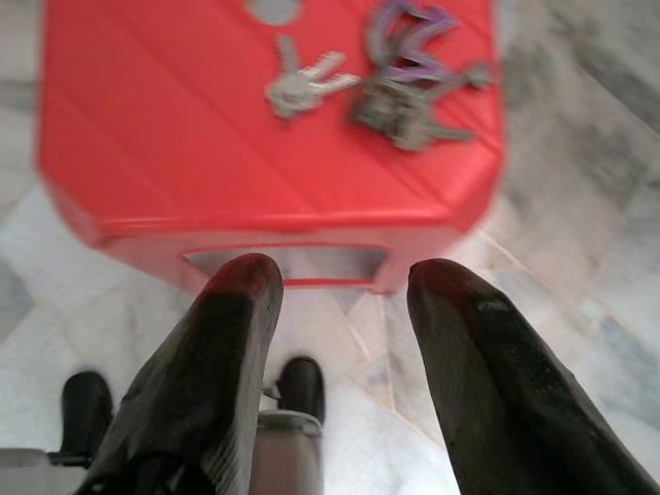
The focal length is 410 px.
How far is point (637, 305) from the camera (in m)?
0.675
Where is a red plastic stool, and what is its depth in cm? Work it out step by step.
Location: (172, 169)
Edges: (41, 145), (502, 145)
Apparent span = 502 - 41 = 461 px
Actual span ≈ 25.4 cm
Depth = focal length · actual span / apparent span = 410 · 25.4 / 461 = 22.6 cm
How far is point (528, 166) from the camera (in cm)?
69.5
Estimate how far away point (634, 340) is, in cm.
66.8
